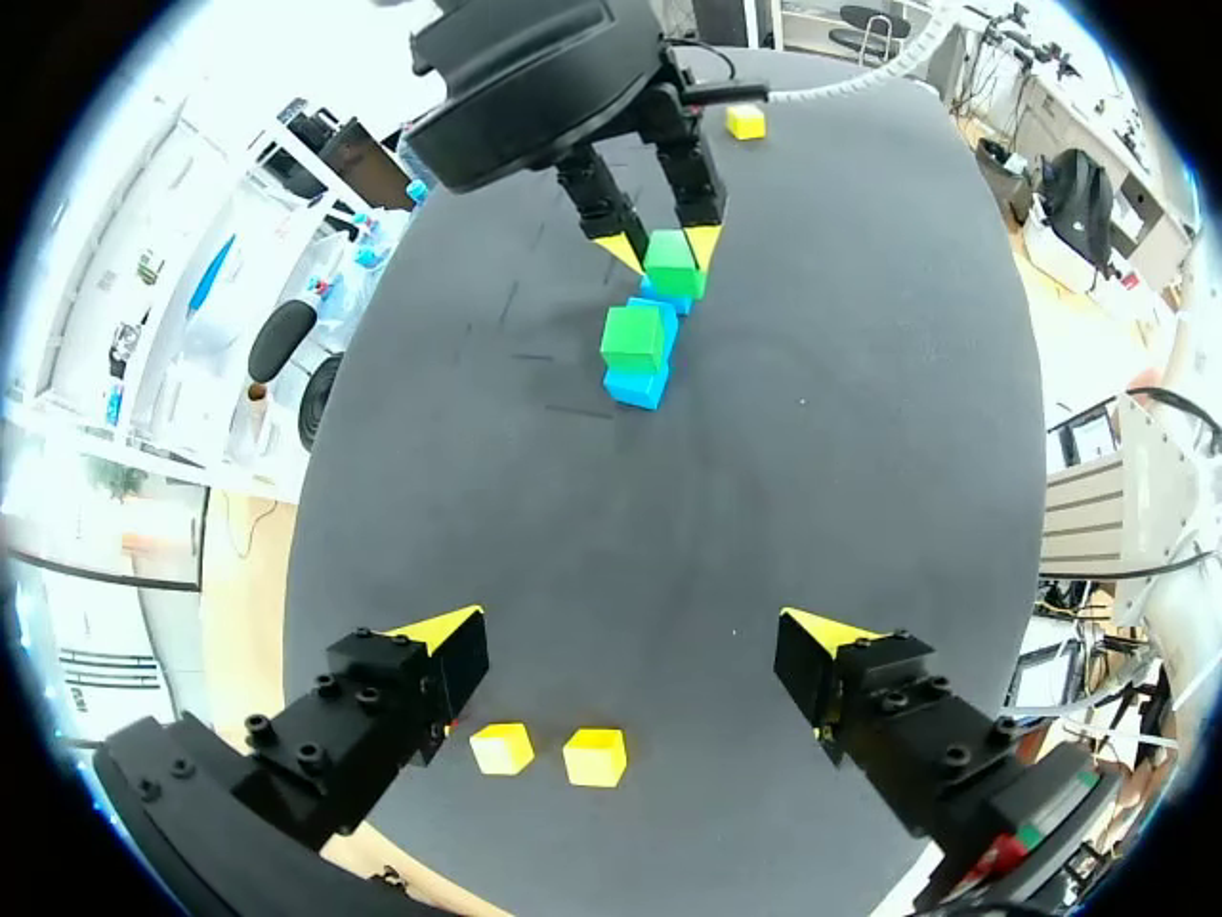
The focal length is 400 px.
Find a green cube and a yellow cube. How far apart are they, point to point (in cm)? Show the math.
Green cube: pixel (634, 335), depth ≈ 21.1 cm
Yellow cube: pixel (503, 749), depth ≈ 20.6 cm
Gap across the image ≈ 27.1 cm
Depth gap = 21.1 − 20.6 = 0.5 cm
Distance = √(gap across the image² + depth gap²) = √(27.1² + 0.5²) = 27.1 cm
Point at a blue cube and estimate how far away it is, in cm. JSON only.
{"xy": [638, 390], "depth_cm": 23.7}
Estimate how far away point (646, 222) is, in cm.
29.8
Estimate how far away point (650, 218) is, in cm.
29.8
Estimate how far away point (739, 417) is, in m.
0.249
